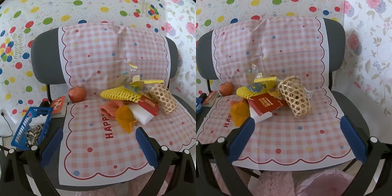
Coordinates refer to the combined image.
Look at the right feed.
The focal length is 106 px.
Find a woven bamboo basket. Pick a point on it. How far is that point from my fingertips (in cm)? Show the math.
Where the fingertips would meet: pixel (297, 118), depth ≈ 12.9 cm
Woven bamboo basket: pixel (295, 100), depth ≈ 33.4 cm
Forward = object depth − fingertip depth = 33.4 − 12.9 = 20.5 cm
Right of the fingertips ≈ -0.4 cm
Down from the fingertips ≈ -0.1 cm
Straight-line distance = √(forward² + right² + down²) = √(20.5² + (-0.4)² + (-0.1)²) = 20.5 cm
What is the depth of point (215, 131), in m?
0.276
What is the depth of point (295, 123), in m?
0.343
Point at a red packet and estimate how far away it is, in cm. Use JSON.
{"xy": [266, 104], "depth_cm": 33.1}
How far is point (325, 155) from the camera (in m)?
0.245
